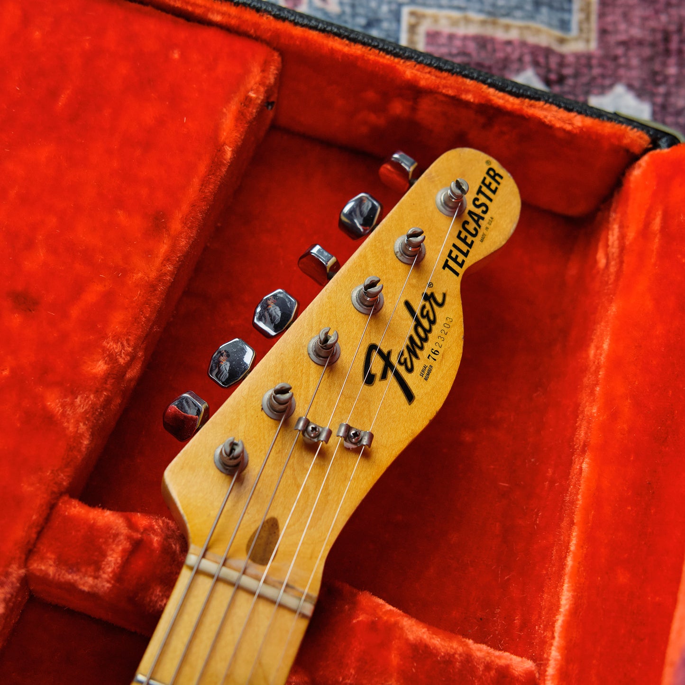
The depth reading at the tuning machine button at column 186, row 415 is thirty-one centimetres.
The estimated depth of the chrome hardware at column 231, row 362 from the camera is thirty-one centimetres.
